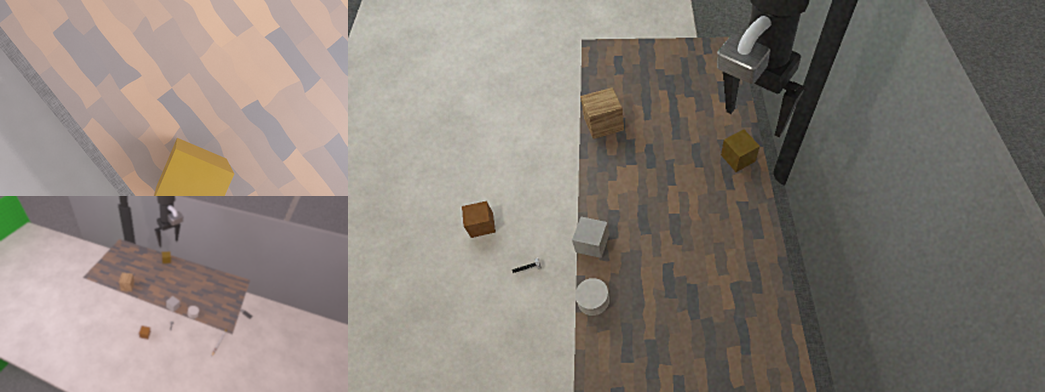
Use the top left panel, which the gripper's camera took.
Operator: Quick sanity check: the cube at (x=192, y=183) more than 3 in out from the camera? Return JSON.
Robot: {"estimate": true}
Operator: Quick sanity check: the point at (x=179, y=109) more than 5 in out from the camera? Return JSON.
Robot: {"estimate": true}
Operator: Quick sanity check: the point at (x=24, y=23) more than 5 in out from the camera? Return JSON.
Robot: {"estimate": true}
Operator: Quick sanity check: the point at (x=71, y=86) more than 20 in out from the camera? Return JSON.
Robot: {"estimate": false}
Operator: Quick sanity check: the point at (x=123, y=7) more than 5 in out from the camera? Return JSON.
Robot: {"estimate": true}
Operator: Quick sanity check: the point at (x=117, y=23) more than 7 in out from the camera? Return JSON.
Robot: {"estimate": true}
